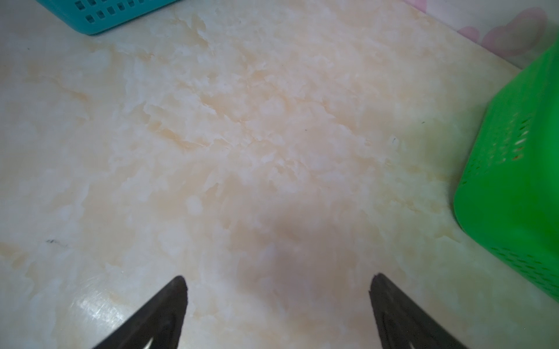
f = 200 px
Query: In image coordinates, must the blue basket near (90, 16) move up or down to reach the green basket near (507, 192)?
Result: down
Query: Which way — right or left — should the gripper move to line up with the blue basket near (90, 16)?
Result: left
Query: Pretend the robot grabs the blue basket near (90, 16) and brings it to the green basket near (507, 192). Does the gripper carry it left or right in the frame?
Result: right
